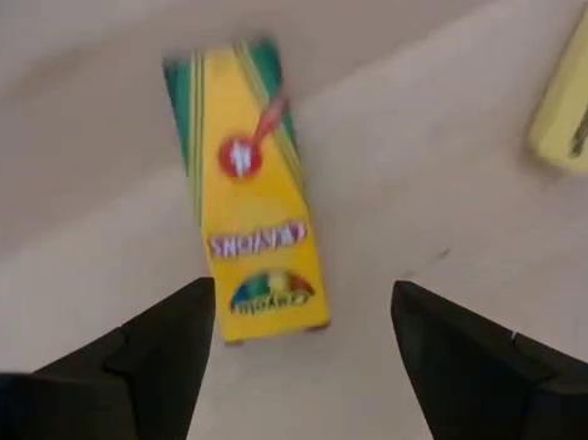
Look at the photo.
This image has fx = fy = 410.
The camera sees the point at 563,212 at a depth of 0.156 m.
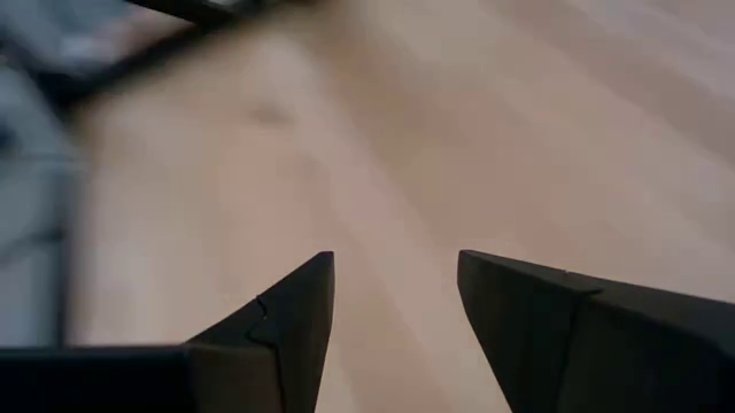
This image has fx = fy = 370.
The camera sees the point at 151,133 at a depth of 0.395 m.
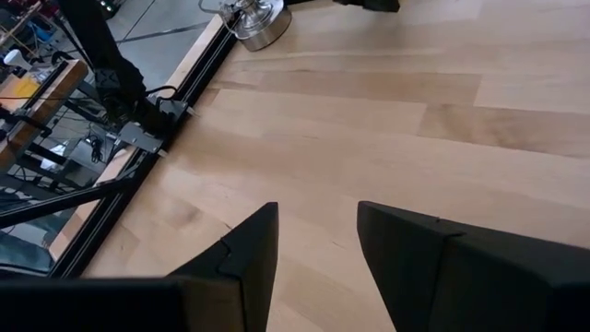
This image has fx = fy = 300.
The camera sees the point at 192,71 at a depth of 0.685 m.
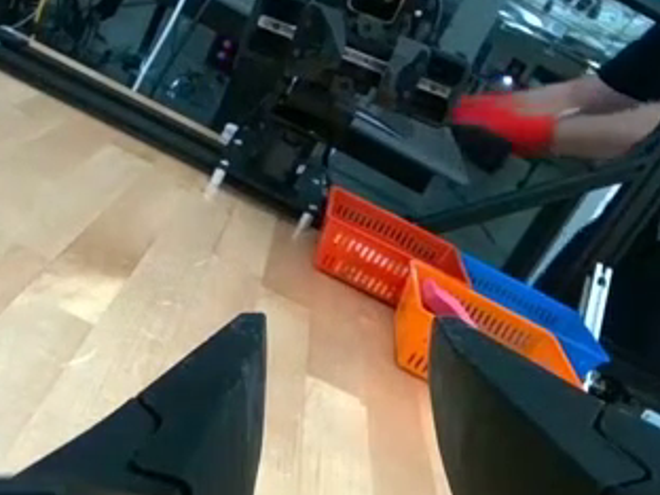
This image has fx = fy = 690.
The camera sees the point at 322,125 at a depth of 0.729 m.
